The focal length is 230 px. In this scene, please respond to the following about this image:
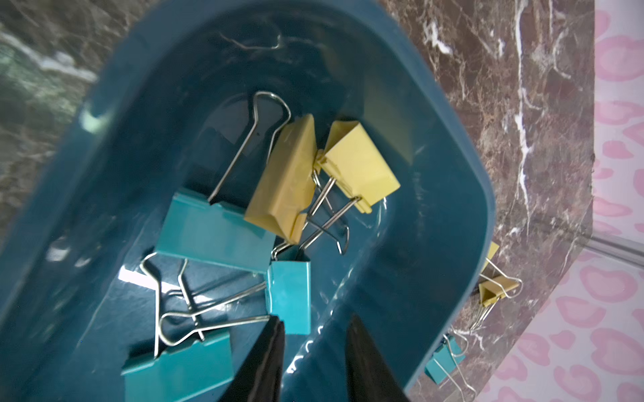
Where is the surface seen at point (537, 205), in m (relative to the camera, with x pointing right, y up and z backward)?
(0.282, -0.006, -0.285)

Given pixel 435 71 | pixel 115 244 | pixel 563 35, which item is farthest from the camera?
pixel 563 35

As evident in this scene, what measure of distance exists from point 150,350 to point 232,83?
13.3cm

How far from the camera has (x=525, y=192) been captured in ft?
0.856

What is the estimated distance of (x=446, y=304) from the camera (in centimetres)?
12.5

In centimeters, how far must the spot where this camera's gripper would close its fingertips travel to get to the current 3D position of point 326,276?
6.3

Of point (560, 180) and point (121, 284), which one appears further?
point (560, 180)

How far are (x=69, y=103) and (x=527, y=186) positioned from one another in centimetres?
37.9

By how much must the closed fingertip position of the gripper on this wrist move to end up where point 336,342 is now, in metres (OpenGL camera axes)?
(0.015, -0.042, -0.061)

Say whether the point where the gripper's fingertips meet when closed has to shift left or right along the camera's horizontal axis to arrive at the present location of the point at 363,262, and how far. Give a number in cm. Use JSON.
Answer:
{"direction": "right", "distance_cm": 3.6}

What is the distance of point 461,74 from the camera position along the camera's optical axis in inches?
6.38

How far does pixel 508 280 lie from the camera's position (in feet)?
0.956

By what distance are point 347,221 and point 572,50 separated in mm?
276

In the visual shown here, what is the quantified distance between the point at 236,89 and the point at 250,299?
0.357 feet

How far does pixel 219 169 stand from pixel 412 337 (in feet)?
0.449

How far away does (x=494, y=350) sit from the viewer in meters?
0.389

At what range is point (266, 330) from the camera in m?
0.076

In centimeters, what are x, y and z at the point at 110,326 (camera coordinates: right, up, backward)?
(-9.6, -5.6, -10.6)

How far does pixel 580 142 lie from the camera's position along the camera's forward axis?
282 millimetres

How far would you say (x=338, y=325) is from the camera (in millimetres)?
160

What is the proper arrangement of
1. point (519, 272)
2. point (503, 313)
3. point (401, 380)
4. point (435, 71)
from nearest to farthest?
point (401, 380)
point (435, 71)
point (519, 272)
point (503, 313)

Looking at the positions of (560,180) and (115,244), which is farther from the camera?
(560,180)

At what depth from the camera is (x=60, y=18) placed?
7.6 cm

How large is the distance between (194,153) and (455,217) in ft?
0.441

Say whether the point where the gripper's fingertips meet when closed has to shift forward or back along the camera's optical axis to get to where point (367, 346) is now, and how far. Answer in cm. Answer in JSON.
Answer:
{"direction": "back", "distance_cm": 2.0}

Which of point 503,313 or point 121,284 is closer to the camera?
point 121,284

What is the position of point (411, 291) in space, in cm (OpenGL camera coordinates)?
(6.1, -5.3, -14.1)
